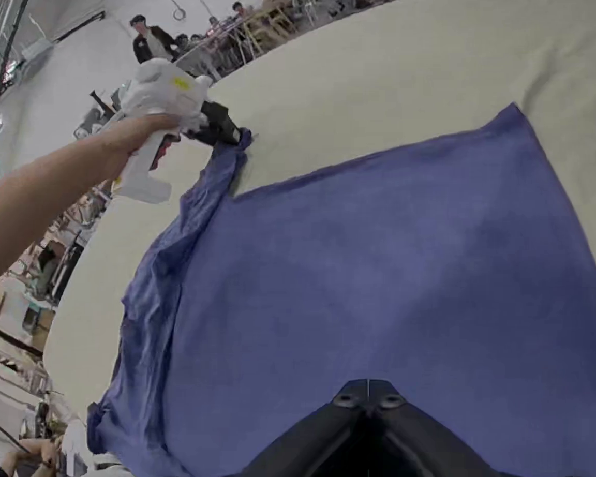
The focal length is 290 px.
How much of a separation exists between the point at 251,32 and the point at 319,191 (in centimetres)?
500.7

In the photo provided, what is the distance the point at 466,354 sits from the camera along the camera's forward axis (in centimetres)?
15.0

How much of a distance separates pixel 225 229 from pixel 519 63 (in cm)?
46.3

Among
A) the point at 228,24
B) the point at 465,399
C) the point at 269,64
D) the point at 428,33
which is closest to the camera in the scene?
the point at 465,399

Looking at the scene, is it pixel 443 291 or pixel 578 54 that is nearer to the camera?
pixel 443 291

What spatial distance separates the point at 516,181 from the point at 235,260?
0.965 ft

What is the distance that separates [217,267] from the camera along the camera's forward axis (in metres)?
0.346

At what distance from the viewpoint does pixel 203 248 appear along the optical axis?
39.0 cm

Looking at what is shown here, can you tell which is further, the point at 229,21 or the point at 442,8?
the point at 229,21

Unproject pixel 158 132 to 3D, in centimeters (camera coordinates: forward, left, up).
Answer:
(39.0, 21.0, 15.3)

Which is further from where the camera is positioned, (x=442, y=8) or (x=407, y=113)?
(x=442, y=8)

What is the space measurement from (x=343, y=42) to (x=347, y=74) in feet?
1.001

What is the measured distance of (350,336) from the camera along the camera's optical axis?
20.7cm

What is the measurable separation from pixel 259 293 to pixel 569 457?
0.283 meters

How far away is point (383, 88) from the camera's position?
1.319ft

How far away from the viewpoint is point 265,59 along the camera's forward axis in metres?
1.124

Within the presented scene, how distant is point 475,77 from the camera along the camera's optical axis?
0.304m

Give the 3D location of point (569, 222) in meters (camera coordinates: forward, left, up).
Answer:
(0.149, -0.193, 0.015)

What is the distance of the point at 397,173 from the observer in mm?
273

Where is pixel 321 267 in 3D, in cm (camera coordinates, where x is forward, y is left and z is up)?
(25.9, -2.0, -2.6)

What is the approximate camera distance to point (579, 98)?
0.192m

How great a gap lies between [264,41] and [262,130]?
481.9 centimetres

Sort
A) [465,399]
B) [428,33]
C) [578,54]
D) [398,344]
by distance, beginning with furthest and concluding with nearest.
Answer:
[428,33], [578,54], [398,344], [465,399]
